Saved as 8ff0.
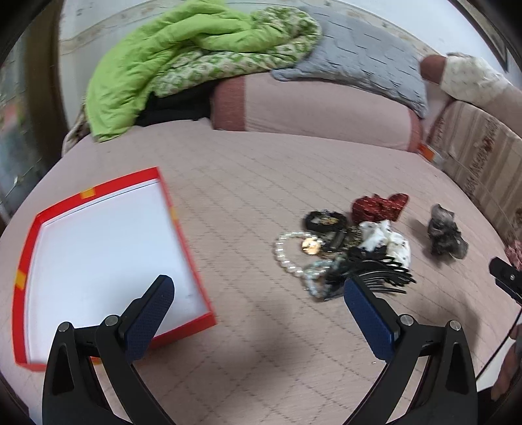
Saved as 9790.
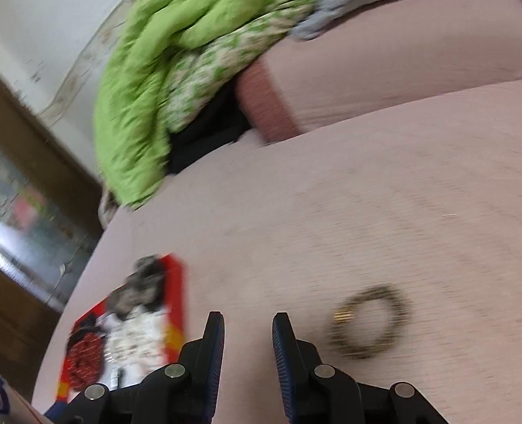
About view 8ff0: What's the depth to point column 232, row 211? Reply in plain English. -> Seen from the camera, point column 232, row 211 lies at a depth of 10.9 inches.
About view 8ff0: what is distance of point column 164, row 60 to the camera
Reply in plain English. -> From the look of it, point column 164, row 60 is 17.3 inches from the camera.
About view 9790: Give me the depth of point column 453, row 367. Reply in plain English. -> Point column 453, row 367 is at a depth of 4.8 inches.
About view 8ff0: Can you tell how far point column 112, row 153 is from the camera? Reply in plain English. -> Relative to the camera, point column 112, row 153 sits at a depth of 15.6 inches.
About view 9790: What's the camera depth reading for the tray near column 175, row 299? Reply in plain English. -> The camera is separated from the tray near column 175, row 299 by 11.4 inches.
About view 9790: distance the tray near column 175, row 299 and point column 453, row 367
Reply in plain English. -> The segment joining the tray near column 175, row 299 and point column 453, row 367 has a length of 11.3 inches.
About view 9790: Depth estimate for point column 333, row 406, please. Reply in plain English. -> The estimated depth of point column 333, row 406 from the camera is 2.1 inches.
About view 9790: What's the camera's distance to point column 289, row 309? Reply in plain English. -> The distance from the camera to point column 289, row 309 is 9.1 inches.
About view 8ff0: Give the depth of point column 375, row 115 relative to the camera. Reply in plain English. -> The z-distance from the camera to point column 375, row 115 is 21.3 inches.
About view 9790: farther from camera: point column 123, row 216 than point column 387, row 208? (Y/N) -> Y
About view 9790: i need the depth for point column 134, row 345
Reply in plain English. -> Seen from the camera, point column 134, row 345 lies at a depth of 9.7 inches.
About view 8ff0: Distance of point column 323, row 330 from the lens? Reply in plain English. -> The distance from the camera to point column 323, row 330 is 6.4 inches.
